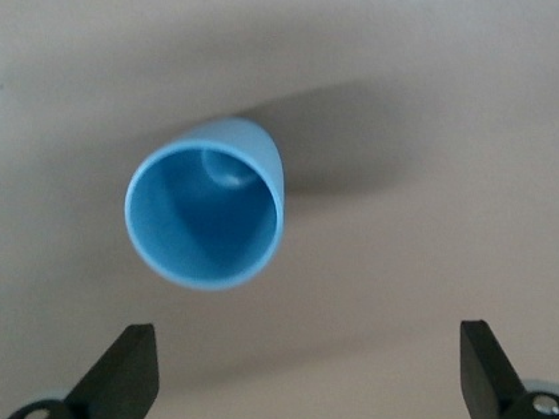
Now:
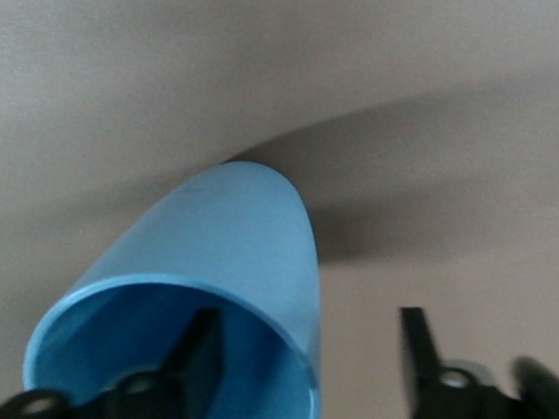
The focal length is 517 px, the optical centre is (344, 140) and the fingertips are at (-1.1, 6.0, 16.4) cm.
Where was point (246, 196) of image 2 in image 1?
[248, 128]
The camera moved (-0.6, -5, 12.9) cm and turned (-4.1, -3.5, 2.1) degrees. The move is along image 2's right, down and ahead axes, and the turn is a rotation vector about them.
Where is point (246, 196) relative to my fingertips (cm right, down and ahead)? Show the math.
Same point in image 1: (248, 128)
Lens distortion: small
With the camera's turn undone = (248, 128) rotated by (4.1, 3.5, -2.1) degrees = (279, 94)
Disparity in y = 94 − 196 = -102 px
Pixels from centre = 94 − 140 = -46 px
Depth = (focal length × move down − pixels from centre × move ahead) ÷ disparity = (517 × (-5) − (-46) × 12.9) ÷ (-102) = (-2585 − (-593.4)) ÷ (-102) = -1991.6 ÷ (-102) = 19.5 cm
Right of the camera = (x − centre x) × depth ÷ focal length = (246 − 344) × 19.5 ÷ 517 = -3.7 cm
Down from the camera = (y − centre y) × depth ÷ focal length = (196 − 140) × 19.5 ÷ 517 = 2.1 cm
From the fingertips = (right, down, depth) − fingertips = (-3.7, 2.1, 19.5) − (-1.1, 6.0, 16.4) = (-2.6, -3.9, 3.1) cm
Between the fingers? no
